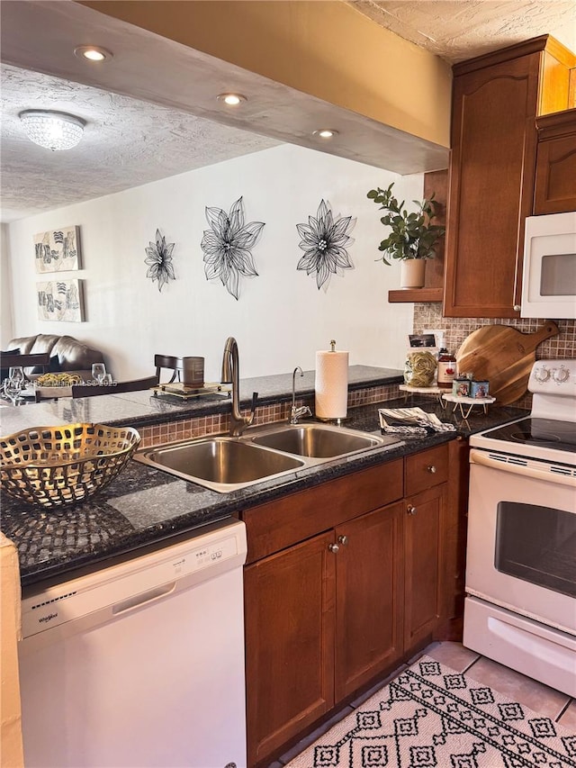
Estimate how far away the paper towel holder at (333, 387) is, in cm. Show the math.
Edge pixels: (332, 340), (330, 421)
True size ≈ 35.0 cm
Size in pixels = √((332 − 330)² + (421 − 340)²) = 81 px
Focal length ≈ 540 px
Depth = focal length × true size / size in pixels = 540 × 35.0 / 81 = 233.3 cm
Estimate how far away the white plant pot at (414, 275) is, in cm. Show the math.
Edge pixels: (413, 258), (413, 289)
True size ≈ 15.5 cm
Size in pixels = 289 − 258 = 31 px
Depth = focal length × true size / size in pixels = 540 × 15.5 / 31 = 270.0 cm
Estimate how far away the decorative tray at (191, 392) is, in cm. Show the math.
Edge pixels: (153, 391), (231, 392)
True size ≈ 31.8 cm
Size in pixels = √((231 − 153)² + (392 − 391)²) = 78 px
Depth = focal length × true size / size in pixels = 540 × 31.8 / 78 = 220.2 cm
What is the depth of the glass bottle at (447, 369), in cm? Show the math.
Edge pixels: (446, 350), (445, 388)
True size ≈ 18.8 cm
Size in pixels = √((446 − 445)² + (388 − 350)²) = 38 px
Depth = focal length × true size / size in pixels = 540 × 18.8 / 38 = 267.2 cm
